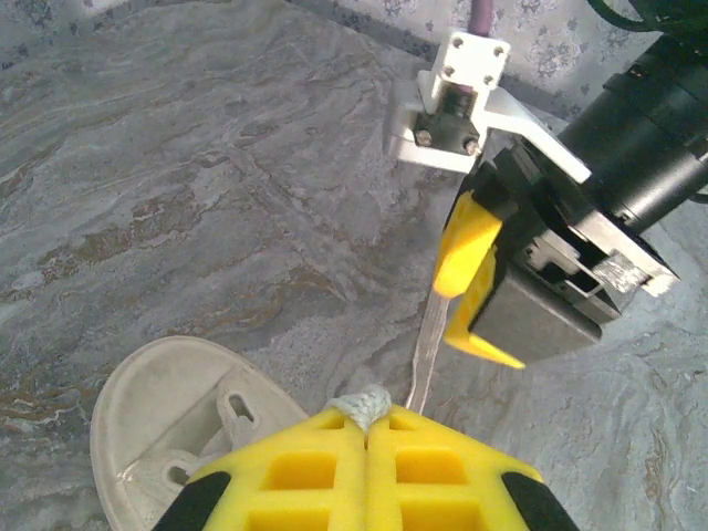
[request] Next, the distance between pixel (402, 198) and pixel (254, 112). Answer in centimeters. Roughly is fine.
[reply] 17 cm or so.
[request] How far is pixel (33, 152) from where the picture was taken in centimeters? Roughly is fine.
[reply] It's about 34 cm away.
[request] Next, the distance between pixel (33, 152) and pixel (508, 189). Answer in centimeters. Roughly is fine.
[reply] 36 cm or so.
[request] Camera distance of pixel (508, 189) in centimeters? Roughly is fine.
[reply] 20 cm or so.
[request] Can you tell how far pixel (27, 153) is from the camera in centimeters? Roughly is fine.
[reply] Somewhere near 34 cm.
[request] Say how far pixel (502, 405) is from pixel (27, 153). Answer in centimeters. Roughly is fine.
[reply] About 41 cm, straight-line.
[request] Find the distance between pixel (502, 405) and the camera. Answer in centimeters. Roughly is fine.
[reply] The depth is 30 cm.
